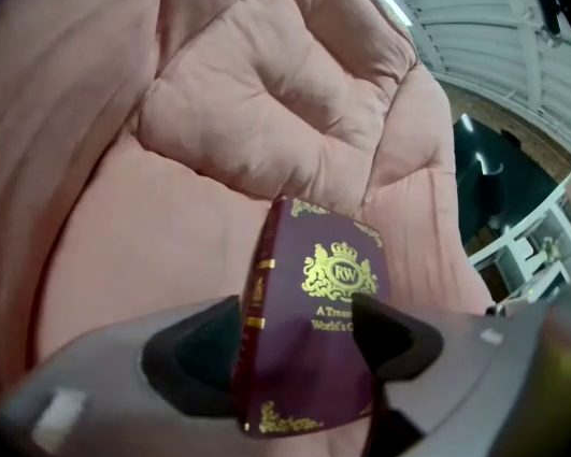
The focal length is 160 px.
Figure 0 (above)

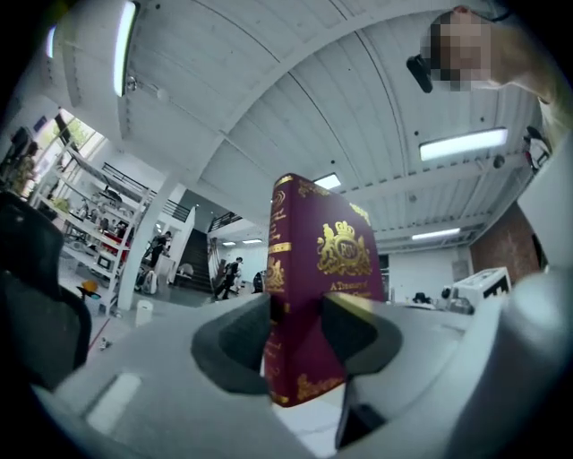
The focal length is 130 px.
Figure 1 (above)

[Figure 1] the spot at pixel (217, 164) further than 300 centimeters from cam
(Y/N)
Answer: N.
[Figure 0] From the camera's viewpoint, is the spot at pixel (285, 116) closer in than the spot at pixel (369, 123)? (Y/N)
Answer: Y.
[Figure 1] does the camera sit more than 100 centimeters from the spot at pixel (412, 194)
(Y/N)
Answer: Y.
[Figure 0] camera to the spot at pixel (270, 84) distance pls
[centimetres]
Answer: 16.2
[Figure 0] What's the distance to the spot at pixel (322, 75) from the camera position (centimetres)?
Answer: 16.9
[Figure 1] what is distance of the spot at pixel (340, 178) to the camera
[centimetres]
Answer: 214.1
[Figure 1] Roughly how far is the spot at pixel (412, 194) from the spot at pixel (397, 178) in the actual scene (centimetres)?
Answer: 65.5
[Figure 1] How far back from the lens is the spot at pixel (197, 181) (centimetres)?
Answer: 248.1
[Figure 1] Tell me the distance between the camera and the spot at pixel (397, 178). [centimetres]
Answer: 180.6
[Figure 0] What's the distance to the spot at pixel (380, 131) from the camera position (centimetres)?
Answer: 25.8
